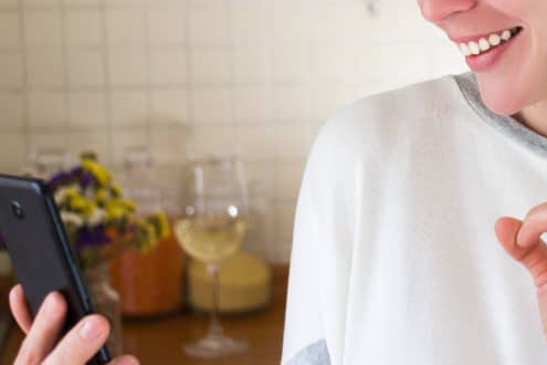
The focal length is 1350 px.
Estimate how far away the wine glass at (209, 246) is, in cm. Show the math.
Edge pixels: (209, 158), (209, 358)
Real span ≈ 30.5 cm
Apparent span = 358 − 158 = 200 px
Depth = focal length × real span / apparent span = 1350 × 30.5 / 200 = 205.9 cm
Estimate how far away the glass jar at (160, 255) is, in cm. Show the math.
Edge pixels: (146, 151), (146, 319)
Real span ≈ 27.2 cm
Apparent span = 319 − 151 = 168 px
Depth = focal length × real span / apparent span = 1350 × 27.2 / 168 = 218.6 cm
